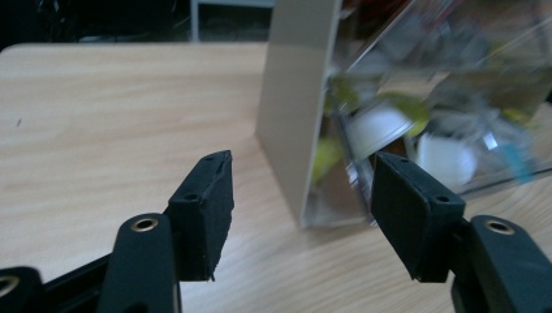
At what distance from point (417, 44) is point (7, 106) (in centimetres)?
36.4

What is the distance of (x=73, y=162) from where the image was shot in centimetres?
24.4

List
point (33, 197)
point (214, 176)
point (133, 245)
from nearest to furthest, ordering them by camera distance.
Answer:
1. point (133, 245)
2. point (214, 176)
3. point (33, 197)

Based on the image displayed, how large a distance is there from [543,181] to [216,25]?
6.828ft

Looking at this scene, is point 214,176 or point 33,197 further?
point 33,197

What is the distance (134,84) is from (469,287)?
14.28 inches

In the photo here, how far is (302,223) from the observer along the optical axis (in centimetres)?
24.0

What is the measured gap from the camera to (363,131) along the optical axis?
0.209 m

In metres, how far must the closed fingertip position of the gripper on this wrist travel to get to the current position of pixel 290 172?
0.125

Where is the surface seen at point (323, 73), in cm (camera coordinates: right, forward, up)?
(2.9, 17.1, 5.0)

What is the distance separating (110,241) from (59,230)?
3.7 cm

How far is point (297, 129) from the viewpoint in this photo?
21.4 centimetres

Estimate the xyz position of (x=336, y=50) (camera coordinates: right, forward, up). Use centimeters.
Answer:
(3.6, 17.0, 6.4)

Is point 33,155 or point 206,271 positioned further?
point 33,155

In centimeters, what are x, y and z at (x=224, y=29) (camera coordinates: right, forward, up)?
(-36.7, 200.2, 90.5)

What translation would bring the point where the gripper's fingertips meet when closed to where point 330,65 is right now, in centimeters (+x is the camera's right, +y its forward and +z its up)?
(2.3, 5.6, 6.2)

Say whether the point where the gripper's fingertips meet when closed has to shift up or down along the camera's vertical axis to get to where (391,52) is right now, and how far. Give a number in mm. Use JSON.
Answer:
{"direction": "up", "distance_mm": 69}

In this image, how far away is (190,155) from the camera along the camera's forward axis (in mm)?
273

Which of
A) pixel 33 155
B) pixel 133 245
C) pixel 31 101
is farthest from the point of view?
pixel 31 101

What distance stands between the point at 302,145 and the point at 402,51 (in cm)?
8.9

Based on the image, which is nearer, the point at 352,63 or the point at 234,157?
the point at 352,63

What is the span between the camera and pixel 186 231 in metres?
0.072

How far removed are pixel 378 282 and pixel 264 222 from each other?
101mm

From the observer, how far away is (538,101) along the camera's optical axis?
0.286 m

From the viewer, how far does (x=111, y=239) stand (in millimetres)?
205

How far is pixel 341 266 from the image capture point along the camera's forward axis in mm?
224

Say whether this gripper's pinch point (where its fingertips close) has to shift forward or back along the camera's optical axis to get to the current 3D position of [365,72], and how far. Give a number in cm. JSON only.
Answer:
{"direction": "forward", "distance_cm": 6.3}
